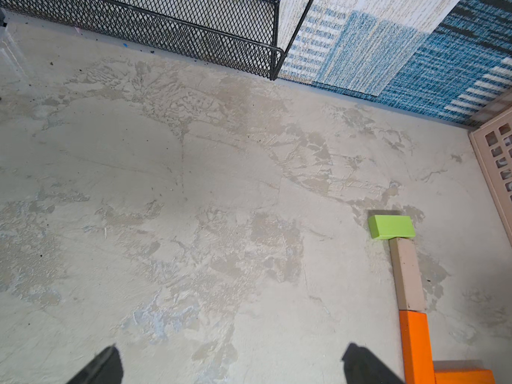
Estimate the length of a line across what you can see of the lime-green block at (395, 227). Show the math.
Physical size ≈ 6.3 cm
Edges: (369, 227), (413, 227)
Size in the image = 413 − 369 = 44 px
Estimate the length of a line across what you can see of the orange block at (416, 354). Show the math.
Physical size ≈ 3.4 cm
Edges: (403, 356), (431, 353)
Size in the image = √((431 − 403)² + (356 − 353)²) = 28 px
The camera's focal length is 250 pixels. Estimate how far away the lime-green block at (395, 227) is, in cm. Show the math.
Distance = focal length × physical size / size in the image = 250 × 6.3 / 44 = 35.8 cm
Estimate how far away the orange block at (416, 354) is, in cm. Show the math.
Distance = focal length × physical size / size in the image = 250 × 3.4 / 28 = 30.4 cm
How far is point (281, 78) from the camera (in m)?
0.411
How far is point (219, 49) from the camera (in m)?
0.367
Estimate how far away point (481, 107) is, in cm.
46.5
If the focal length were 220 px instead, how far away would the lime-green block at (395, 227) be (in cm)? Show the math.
Distance = focal length × physical size / size in the image = 220 × 6.3 / 44 = 31.5 cm
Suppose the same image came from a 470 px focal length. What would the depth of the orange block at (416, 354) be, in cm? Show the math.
Distance = focal length × physical size / size in the image = 470 × 3.4 / 28 = 57.1 cm
